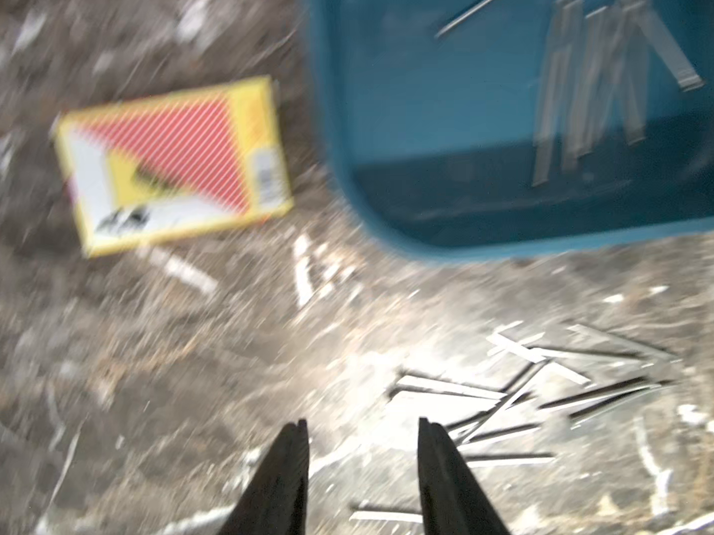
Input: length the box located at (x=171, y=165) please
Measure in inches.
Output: 4.4 inches.
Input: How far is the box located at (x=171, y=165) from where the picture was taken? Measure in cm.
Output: 17.5 centimeters.
